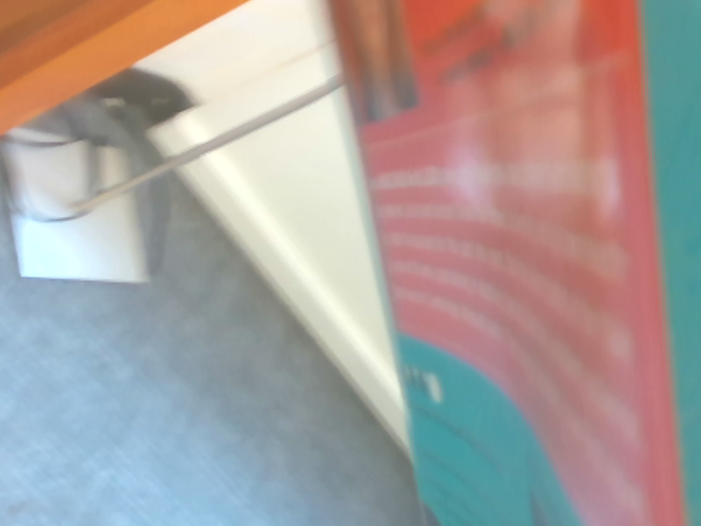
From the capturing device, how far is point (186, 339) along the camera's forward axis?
5.709 ft

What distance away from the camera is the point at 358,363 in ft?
6.863

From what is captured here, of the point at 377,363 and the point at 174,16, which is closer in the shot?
the point at 174,16

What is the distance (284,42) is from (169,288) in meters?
0.438

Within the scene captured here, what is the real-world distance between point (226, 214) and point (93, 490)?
0.606m

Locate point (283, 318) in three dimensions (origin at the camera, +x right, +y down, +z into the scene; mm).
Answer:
(-127, 104, 1987)

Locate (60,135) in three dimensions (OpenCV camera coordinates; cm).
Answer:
(-44.3, -19.4, 162.2)

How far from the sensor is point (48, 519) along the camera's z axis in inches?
55.50

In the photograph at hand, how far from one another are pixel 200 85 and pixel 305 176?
0.243m

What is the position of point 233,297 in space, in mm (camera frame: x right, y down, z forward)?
(-207, 61, 1876)

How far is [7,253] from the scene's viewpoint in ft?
4.831

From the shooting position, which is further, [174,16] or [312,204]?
[312,204]

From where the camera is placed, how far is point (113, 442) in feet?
5.059

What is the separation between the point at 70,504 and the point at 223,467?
332mm

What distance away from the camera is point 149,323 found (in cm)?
167.4

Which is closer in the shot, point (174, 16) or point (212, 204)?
point (174, 16)

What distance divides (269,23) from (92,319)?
1.731 ft

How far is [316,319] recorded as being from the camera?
6.670 ft

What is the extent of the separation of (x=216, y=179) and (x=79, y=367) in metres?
0.489

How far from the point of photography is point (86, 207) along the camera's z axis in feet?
5.329

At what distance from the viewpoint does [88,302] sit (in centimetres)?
157.7
